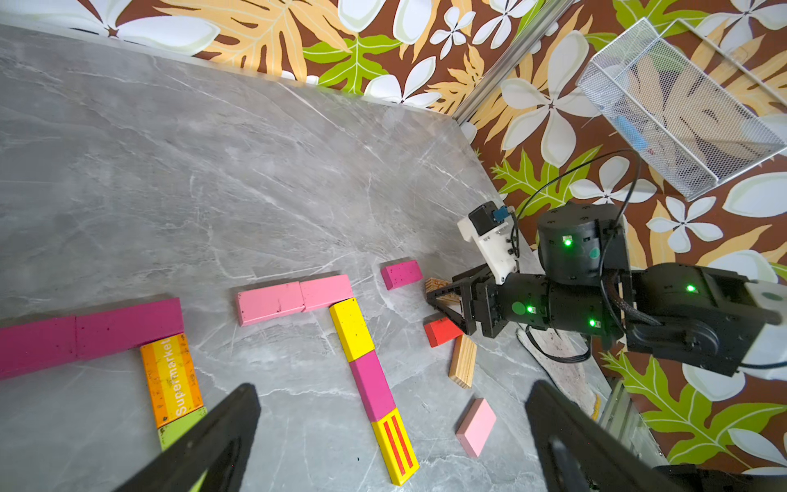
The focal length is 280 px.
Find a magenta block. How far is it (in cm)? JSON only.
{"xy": [403, 274], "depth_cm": 38.8}
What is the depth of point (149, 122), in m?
0.303
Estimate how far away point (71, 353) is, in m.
0.189
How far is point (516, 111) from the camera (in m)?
0.713
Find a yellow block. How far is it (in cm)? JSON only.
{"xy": [345, 311], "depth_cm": 31.5}
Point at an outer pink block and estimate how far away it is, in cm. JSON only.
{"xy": [474, 431], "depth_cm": 34.0}
